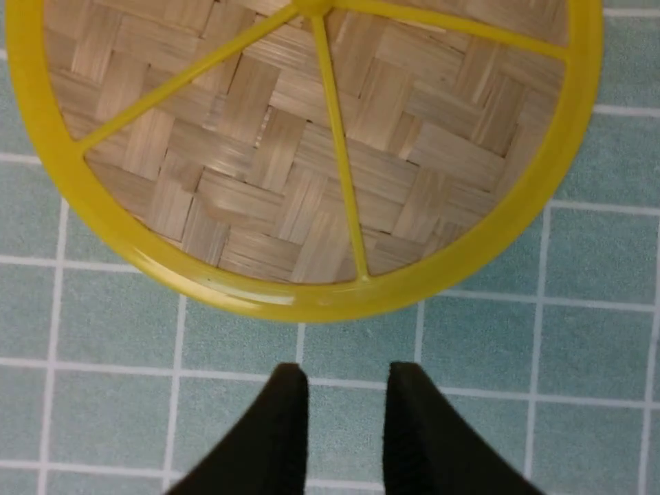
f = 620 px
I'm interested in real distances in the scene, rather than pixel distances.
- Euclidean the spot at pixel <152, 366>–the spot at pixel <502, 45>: 6.8 inches
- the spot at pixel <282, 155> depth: 8.3 inches
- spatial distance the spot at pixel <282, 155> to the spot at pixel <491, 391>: 4.8 inches
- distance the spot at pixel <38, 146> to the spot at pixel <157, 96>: 1.8 inches
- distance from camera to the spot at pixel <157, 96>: 8.3 inches
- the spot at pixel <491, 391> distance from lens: 9.5 inches
